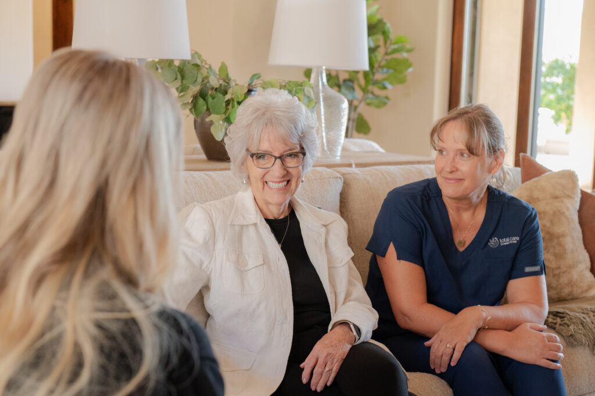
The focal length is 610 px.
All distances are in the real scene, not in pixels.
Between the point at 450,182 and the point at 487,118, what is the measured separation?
23 centimetres

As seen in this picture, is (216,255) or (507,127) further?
(507,127)

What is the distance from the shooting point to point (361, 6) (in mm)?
2711

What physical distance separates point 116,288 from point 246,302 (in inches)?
34.0

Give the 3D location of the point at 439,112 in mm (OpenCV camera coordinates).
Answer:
(1035, -622, 4465)

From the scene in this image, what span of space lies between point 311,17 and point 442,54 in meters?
2.03

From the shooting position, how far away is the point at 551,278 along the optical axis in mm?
2197

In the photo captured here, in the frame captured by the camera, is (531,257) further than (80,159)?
Yes

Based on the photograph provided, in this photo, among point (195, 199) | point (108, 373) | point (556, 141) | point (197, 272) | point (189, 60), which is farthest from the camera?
point (556, 141)

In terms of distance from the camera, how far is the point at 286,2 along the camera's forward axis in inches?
105

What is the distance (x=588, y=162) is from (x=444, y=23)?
1.49 m

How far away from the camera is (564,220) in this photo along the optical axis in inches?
87.4

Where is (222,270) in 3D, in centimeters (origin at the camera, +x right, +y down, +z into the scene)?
(-19, 19, 157)

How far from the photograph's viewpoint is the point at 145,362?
27.5 inches

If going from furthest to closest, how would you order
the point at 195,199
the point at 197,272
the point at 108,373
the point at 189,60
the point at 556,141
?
the point at 556,141, the point at 189,60, the point at 195,199, the point at 197,272, the point at 108,373

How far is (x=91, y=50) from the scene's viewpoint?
0.79 metres

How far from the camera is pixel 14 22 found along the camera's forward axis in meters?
3.96

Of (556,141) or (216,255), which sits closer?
(216,255)

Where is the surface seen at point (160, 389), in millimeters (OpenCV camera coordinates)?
(-161, 225, 721)

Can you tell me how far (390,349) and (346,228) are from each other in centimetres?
40

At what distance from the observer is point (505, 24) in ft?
13.4

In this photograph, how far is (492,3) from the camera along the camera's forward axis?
163 inches

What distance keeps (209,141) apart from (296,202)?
0.64 m
